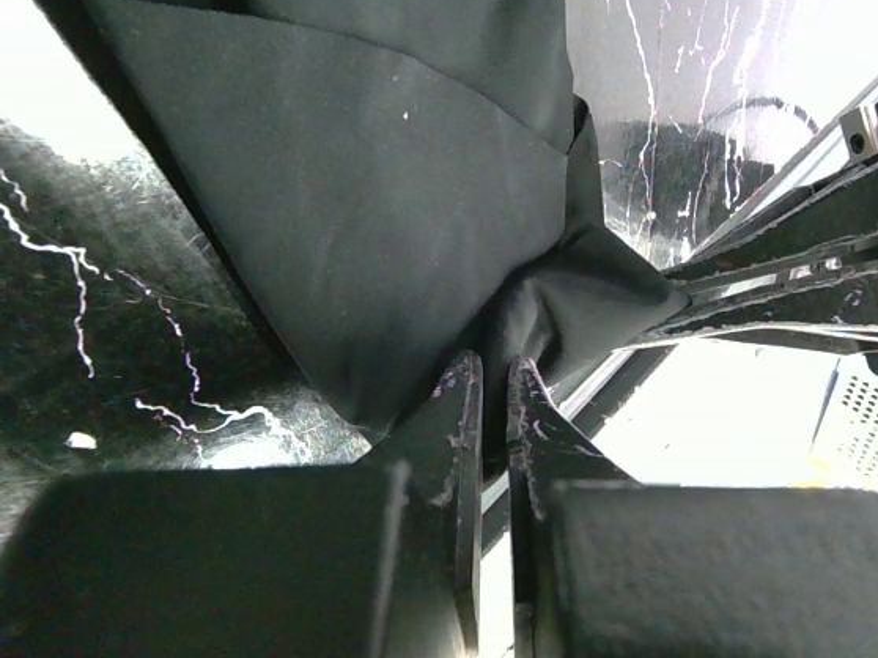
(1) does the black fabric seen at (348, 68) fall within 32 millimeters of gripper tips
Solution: no
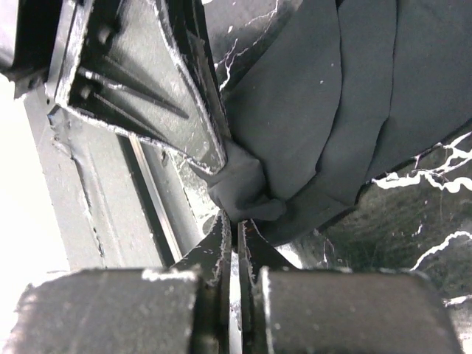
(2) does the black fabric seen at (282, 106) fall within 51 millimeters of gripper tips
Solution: no
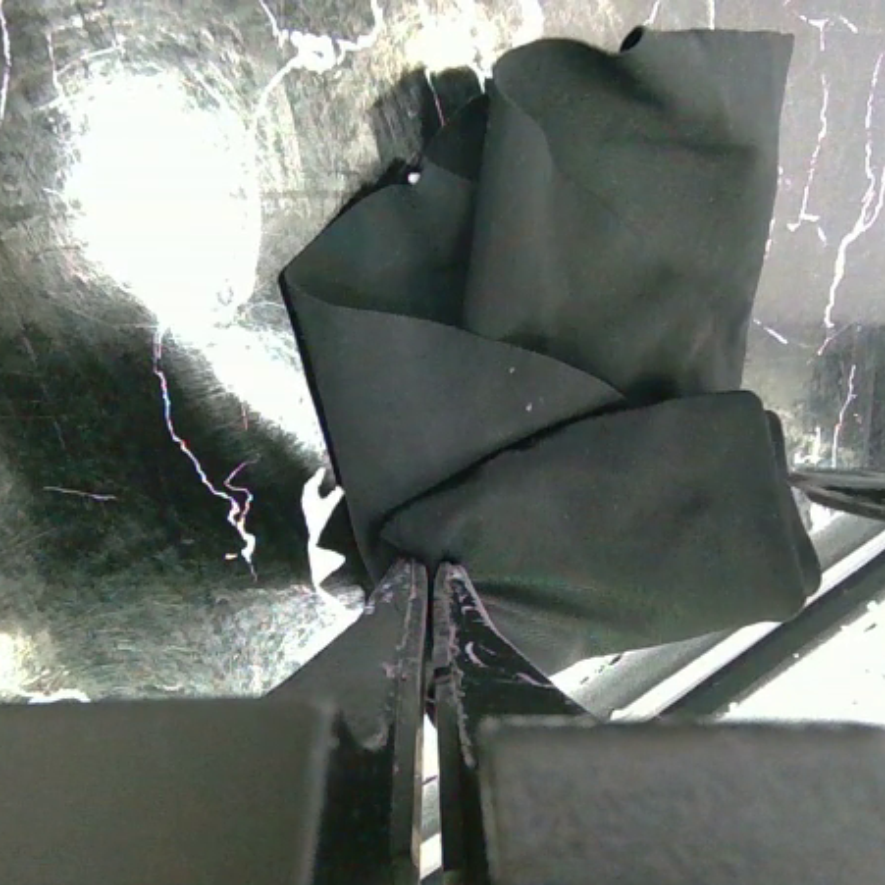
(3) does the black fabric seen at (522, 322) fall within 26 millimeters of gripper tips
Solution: no
